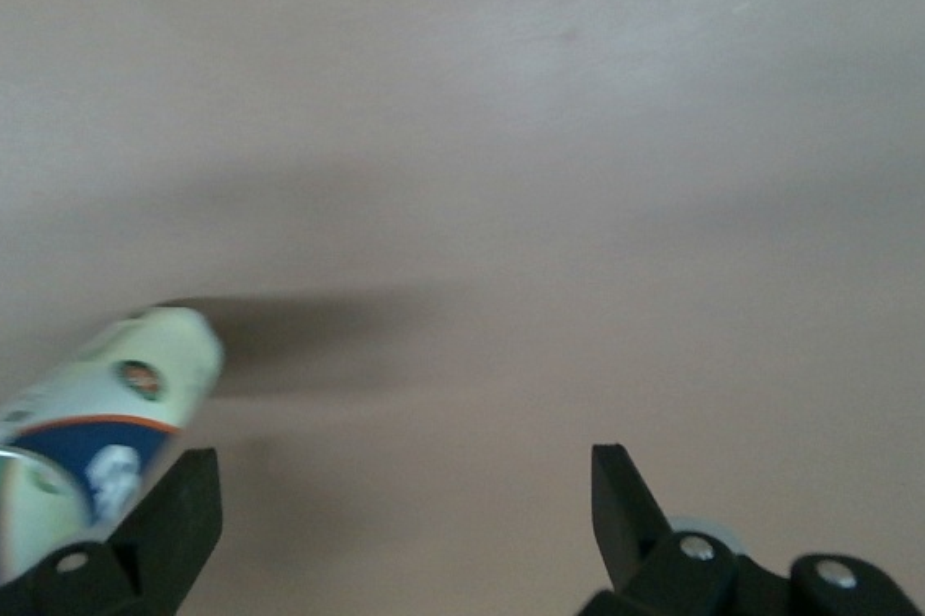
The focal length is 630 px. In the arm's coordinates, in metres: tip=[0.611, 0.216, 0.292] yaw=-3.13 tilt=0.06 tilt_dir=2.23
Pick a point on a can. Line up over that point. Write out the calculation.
Can: at (46, 473)
Spot straight below the gripper: (412, 242)
Error right in the image: about -0.149 m
Error up in the image: about -0.052 m
Image right, in the arm's axes = (cos(yaw), sin(yaw)) = (cos(-3.13), sin(-3.13)) = (-1.000, -0.012)
Image up, in the arm's axes = (-sin(yaw), cos(yaw)) = (0.012, -1.000)
Move = error right * image right + error up * image up = -0.149 * (-1.000, -0.012) + (-0.052) * (0.012, -1.000) = (0.148, 0.054) m
Target = tip + move = (0.611, 0.216) + (0.148, 0.054) = (0.759, 0.270) m
Distance to move = sqrt(0.148^2 + 0.054^2) = 0.158 m
Lined up before moving (within 0.02 m)? 0.158 >= 0.02, so no
